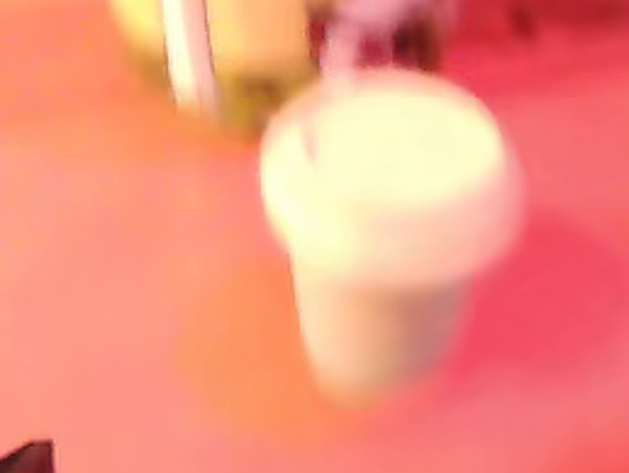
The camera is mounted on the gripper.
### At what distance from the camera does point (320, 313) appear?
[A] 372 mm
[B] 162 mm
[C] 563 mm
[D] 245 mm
[B]

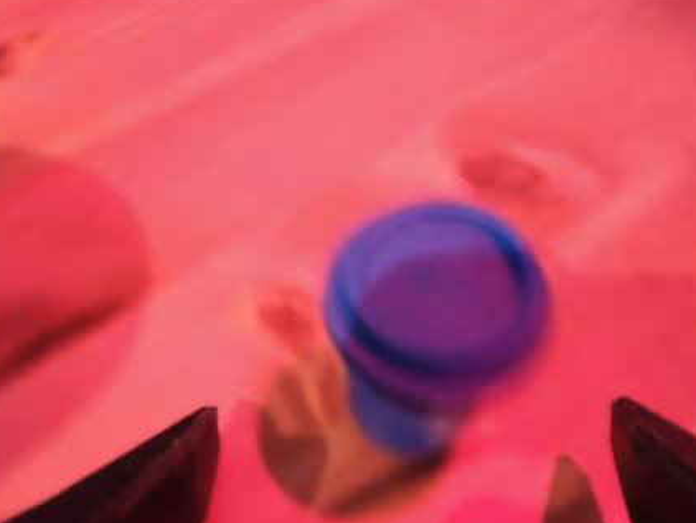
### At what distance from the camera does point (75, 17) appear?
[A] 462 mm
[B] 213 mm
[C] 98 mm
[B]

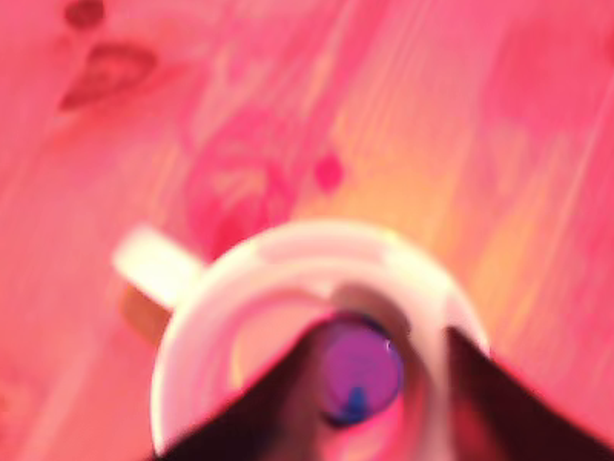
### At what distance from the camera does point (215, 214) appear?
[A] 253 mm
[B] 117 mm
[A]

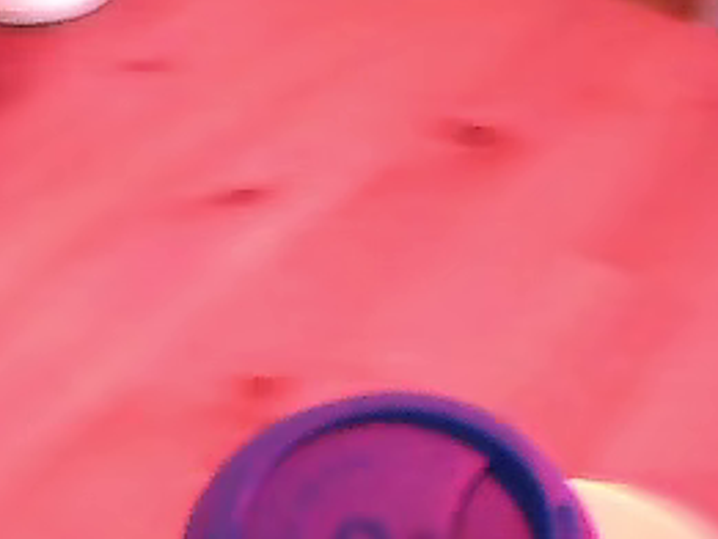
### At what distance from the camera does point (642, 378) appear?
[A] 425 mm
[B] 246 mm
[A]

